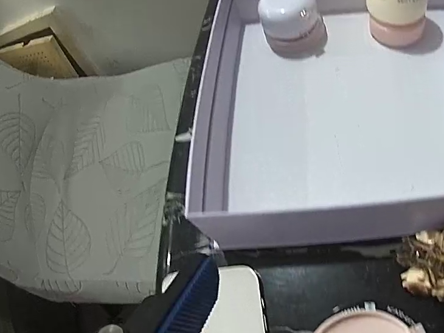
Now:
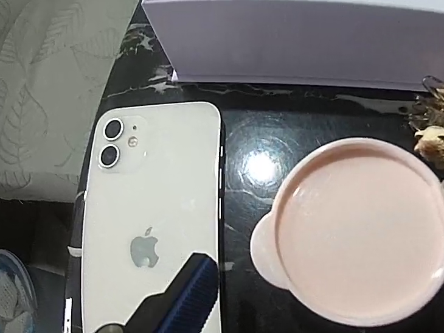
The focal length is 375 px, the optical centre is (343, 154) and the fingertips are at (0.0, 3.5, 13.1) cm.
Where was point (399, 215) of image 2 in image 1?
out of view
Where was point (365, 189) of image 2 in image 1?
out of view
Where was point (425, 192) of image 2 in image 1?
out of view
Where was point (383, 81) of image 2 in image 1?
[376, 234]
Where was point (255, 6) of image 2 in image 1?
[272, 215]
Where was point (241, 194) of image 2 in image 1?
[281, 330]
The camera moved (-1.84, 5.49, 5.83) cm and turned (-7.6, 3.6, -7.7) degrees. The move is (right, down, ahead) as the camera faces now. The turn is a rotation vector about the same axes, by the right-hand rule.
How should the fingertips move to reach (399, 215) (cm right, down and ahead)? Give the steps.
Same point in image 1: out of view, so can't triangulate
Depth by eye ≈ 11.1 cm
Right of the camera = (x - centre x) · depth / focal length = (399 - 343) · 11.1 / 375 = 1.7 cm
Down from the camera = (y - centre y) · depth / focal length = (215 - 154) · 11.1 / 375 = 1.8 cm
From the fingertips = (right, down, depth) - fingertips = (1.7, 1.8, 11.1) - (0.0, 3.5, 13.1) = (1.7, -1.7, -2.0) cm
Between the fingers? no
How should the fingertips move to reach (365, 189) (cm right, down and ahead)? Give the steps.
Same point in image 1: out of view, so can't triangulate
Depth by eye ≈ 11.3 cm
Right of the camera = (x - centre x) · depth / focal length = (365 - 343) · 11.3 / 375 = 0.7 cm
Down from the camera = (y - centre y) · depth / focal length = (189 - 154) · 11.3 / 375 = 1.1 cm
From the fingertips = (right, down, depth) - fingertips = (0.7, 1.1, 11.3) - (0.0, 3.5, 13.1) = (0.7, -2.4, -1.8) cm
Between the fingers? no
